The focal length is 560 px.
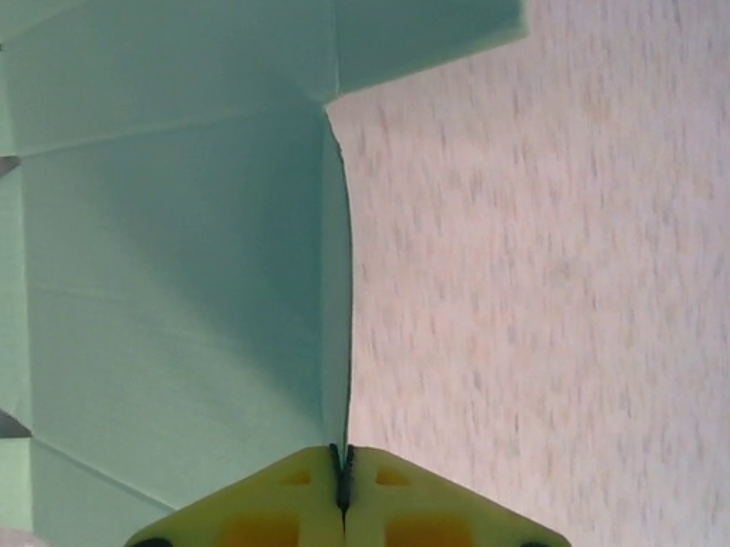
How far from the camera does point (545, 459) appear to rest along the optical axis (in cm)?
26.9

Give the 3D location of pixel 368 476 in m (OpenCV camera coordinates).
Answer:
(0.000, 0.029, 0.078)

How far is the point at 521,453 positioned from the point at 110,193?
0.212 meters

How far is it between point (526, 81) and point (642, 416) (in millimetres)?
172

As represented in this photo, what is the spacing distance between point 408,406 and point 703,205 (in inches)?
7.00

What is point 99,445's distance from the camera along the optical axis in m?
0.194

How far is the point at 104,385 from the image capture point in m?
0.190

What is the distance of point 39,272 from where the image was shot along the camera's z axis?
0.202 metres

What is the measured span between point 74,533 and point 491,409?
7.17 inches

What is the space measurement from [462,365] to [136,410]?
0.467ft

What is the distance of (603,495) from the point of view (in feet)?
0.909

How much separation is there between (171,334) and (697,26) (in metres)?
0.282

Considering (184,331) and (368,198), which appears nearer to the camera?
(184,331)

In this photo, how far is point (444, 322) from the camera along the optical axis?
0.254 meters

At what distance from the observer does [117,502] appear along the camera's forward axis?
192mm

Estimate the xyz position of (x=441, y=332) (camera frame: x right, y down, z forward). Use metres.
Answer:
(0.034, 0.027, 0.254)

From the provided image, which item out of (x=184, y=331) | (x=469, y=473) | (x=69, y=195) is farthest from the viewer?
(x=469, y=473)

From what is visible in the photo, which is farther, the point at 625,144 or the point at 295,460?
the point at 625,144

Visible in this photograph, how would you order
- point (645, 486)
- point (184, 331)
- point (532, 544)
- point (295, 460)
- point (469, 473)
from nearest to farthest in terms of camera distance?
point (532, 544) → point (295, 460) → point (184, 331) → point (469, 473) → point (645, 486)

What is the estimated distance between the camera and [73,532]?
204 mm

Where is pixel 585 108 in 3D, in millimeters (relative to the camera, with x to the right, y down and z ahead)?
(103, -77, 264)

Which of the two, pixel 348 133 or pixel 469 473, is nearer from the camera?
pixel 348 133

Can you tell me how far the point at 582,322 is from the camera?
270 millimetres
